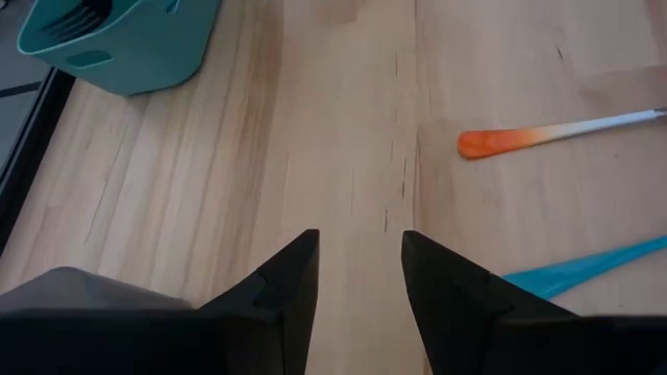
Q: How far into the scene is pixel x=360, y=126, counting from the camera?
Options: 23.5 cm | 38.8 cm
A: 23.5 cm
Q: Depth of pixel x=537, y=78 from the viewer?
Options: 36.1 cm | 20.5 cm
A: 20.5 cm
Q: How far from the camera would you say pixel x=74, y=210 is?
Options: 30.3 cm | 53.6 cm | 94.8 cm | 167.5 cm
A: 30.3 cm
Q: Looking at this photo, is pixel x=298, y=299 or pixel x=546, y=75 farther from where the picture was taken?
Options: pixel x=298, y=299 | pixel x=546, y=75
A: pixel x=546, y=75
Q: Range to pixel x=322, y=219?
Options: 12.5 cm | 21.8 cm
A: 21.8 cm
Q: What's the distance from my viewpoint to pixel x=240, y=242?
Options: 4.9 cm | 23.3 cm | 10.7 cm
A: 23.3 cm
